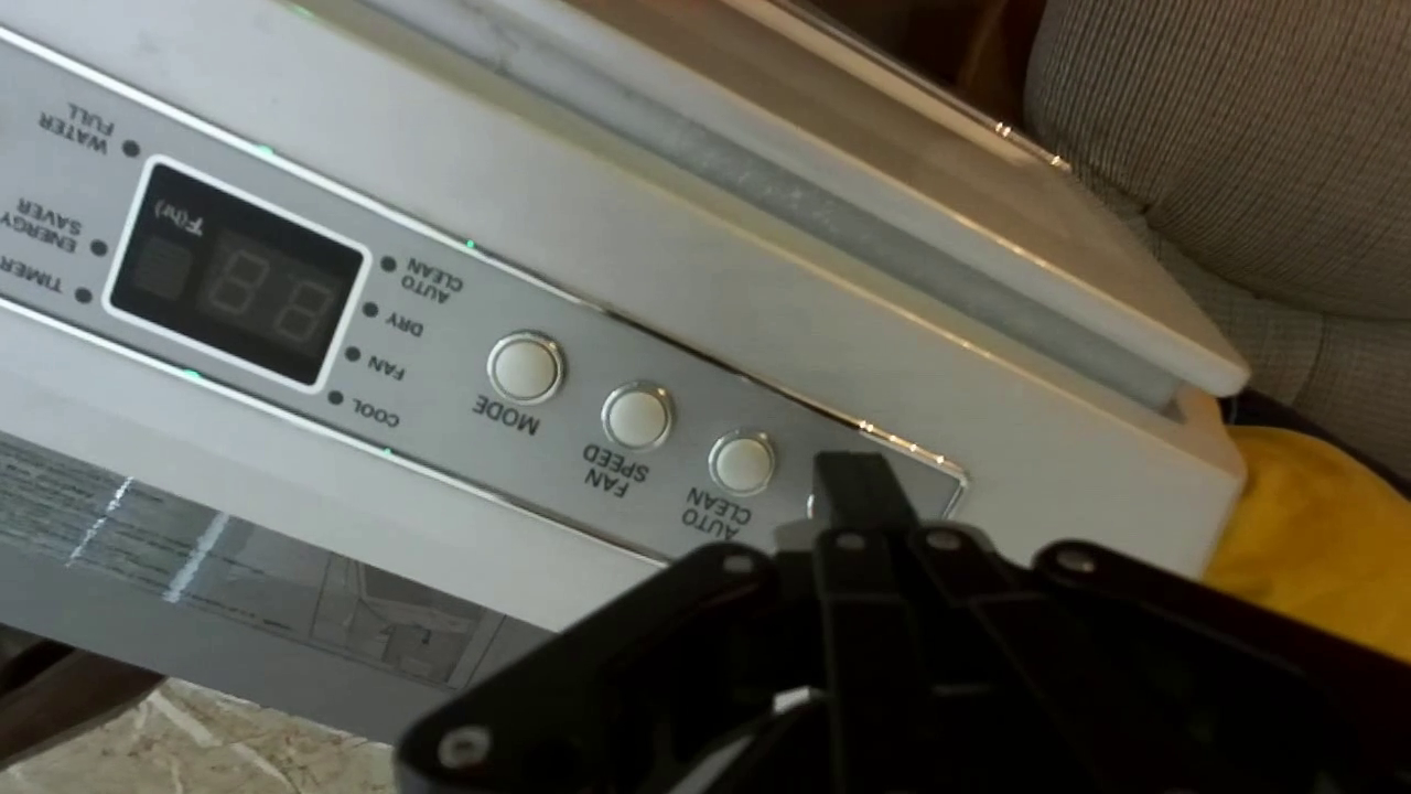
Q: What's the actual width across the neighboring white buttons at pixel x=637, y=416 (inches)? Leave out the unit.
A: 0.6
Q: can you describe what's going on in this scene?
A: a dark gripper is reaching over the control panel of a white appliance, which appears upside down from this view. the panel has round buttons, a small unlit screen and labels like cool, fan and dry. there's ribbed beige upholstery and something bright yellow off to the right.
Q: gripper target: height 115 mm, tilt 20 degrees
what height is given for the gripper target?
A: 115 mm
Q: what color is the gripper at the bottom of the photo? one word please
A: black
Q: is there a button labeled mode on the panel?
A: yes, there's a button labeled mode on the panel.
